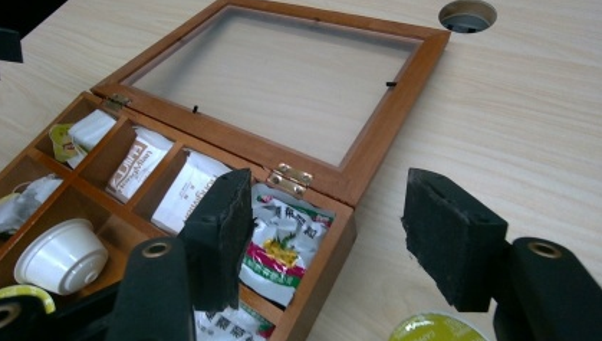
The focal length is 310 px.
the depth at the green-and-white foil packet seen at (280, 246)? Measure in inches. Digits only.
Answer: 6.8
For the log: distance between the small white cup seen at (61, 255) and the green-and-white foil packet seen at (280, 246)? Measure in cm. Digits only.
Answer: 15.2
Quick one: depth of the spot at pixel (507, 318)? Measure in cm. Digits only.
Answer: 6.6
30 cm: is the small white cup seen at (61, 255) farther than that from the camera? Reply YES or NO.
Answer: NO
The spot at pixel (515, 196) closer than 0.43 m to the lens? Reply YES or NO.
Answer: YES
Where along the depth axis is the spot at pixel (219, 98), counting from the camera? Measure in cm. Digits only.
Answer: 30.5
